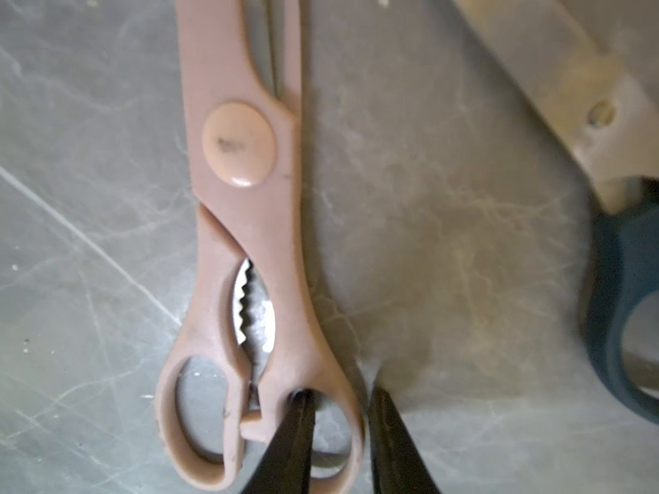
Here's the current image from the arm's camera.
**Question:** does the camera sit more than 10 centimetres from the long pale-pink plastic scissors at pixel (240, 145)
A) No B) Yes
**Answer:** A) No

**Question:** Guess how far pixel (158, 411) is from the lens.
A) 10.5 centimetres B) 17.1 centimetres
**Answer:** A) 10.5 centimetres

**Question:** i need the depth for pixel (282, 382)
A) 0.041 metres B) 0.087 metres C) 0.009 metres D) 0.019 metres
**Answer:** B) 0.087 metres

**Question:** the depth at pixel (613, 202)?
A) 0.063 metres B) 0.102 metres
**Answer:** A) 0.063 metres

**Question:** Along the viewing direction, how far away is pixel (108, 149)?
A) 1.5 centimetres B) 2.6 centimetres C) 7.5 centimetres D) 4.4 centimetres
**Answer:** C) 7.5 centimetres

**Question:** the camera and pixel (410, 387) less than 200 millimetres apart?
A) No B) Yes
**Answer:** B) Yes

